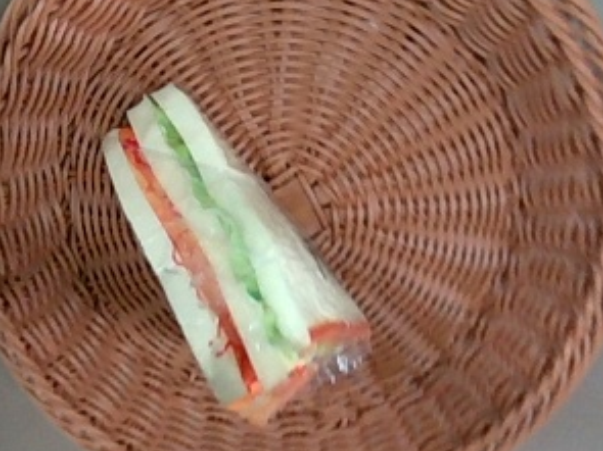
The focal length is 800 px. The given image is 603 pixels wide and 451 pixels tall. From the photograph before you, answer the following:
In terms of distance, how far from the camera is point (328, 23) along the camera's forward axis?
0.358 meters

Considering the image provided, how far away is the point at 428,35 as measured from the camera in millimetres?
360

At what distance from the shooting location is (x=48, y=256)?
376mm

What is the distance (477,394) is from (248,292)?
147mm

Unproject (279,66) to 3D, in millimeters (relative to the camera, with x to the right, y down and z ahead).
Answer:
(-11, -71, 362)

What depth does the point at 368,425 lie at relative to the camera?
40.0cm

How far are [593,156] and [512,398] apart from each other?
114 mm

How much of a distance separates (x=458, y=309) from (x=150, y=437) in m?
0.165

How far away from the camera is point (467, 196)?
0.375 meters

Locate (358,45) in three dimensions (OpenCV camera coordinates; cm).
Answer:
(2.4, -7.9, 36.0)

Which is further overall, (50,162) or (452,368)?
(452,368)

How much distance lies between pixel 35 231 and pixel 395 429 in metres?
0.202

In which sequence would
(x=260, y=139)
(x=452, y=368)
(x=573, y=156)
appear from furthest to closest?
(x=452, y=368), (x=260, y=139), (x=573, y=156)

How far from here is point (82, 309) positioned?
0.389m

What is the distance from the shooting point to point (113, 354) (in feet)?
1.293

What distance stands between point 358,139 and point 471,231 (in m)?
0.068

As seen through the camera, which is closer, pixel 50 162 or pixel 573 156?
pixel 573 156

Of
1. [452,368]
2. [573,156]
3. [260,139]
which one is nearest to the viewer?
[573,156]

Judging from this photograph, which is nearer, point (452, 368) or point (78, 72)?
point (78, 72)

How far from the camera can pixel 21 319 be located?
14.20 inches

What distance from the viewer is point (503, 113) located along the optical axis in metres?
0.370

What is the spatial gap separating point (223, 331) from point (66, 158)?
141mm

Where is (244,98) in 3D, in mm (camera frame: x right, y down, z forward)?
(-27, -57, 365)
